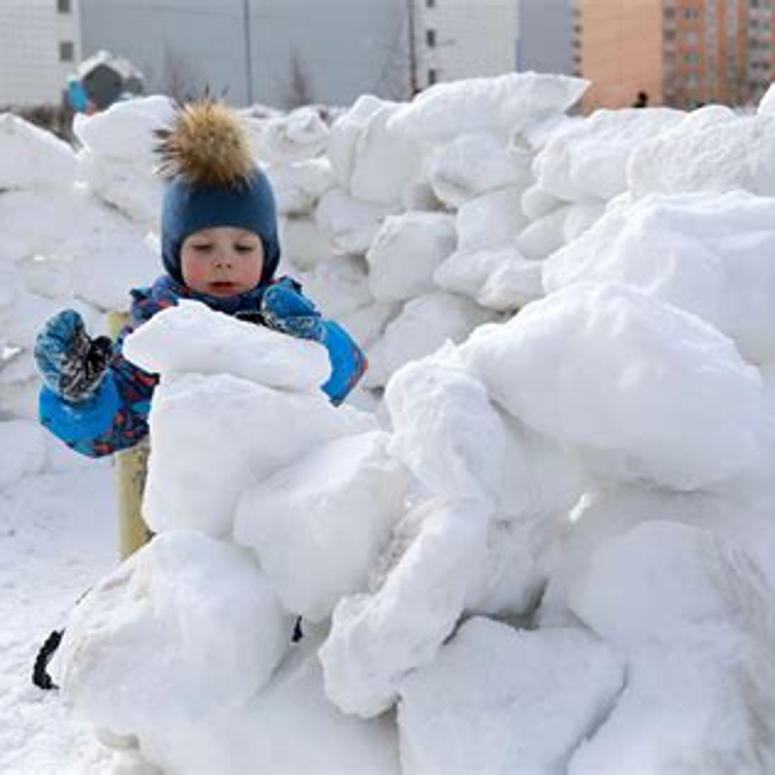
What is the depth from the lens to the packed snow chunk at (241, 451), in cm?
154.0
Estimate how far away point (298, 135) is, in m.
4.949
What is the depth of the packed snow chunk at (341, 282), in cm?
496.9
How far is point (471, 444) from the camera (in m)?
1.312
